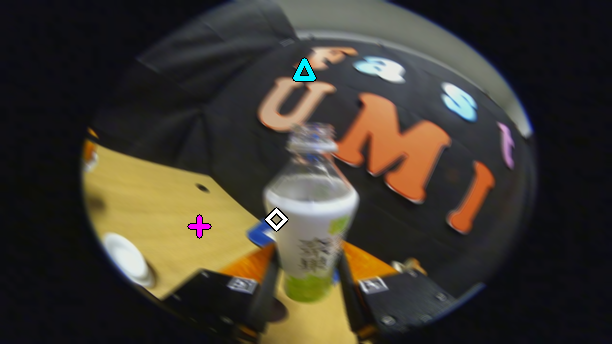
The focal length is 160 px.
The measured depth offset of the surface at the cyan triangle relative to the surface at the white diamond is 528 mm.
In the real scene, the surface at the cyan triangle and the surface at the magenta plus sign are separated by 878 mm, point to point.
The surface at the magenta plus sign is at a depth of 335 mm.
